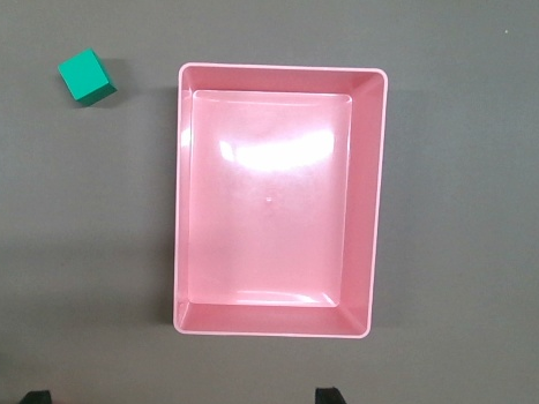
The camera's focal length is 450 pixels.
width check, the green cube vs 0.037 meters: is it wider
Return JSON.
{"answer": true}
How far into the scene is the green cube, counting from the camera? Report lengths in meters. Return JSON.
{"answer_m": 0.559}
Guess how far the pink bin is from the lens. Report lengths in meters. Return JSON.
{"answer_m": 0.613}
